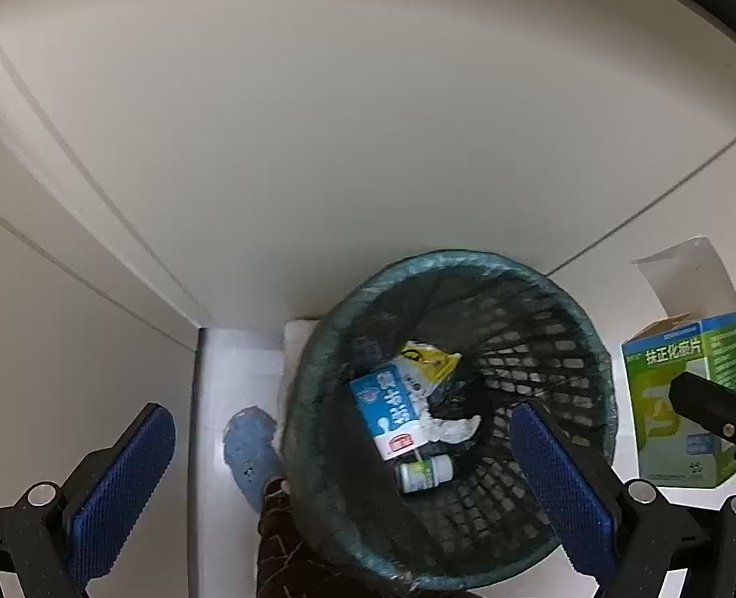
What's the depth to point x=191, y=104? (in cm) -> 17.2
Please report the distance between the lens and point x=593, y=418. (in cm) -> 33.5
Distance of point x=464, y=561 from the lens? (in cm) -> 29.5
From the camera's point of view, is point x=646, y=115 or point x=131, y=558 farther away? -> point x=131, y=558
which of point x=427, y=41 and point x=449, y=361 does the camera see from farther away -> point x=449, y=361
